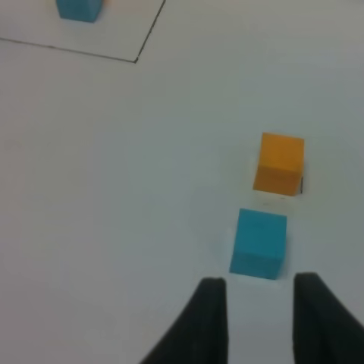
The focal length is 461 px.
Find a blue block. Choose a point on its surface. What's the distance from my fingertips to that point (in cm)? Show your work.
Where the fingertips would meet: pixel (250, 297), depth ≈ 12.0 cm
Blue block: pixel (257, 243), depth ≈ 36.1 cm
Forward = object depth - fingertip depth = 36.1 - 12.0 = 24.1 cm
Right of the fingertips ≈ 1.1 cm
Down from the fingertips ≈ 1.7 cm
Straight-line distance = √(forward² + right² + down²) = √(24.1² + 1.1² + 1.7²) = 24.2 cm
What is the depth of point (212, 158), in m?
0.450
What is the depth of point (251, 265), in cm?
36.8
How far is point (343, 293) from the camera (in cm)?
38.2
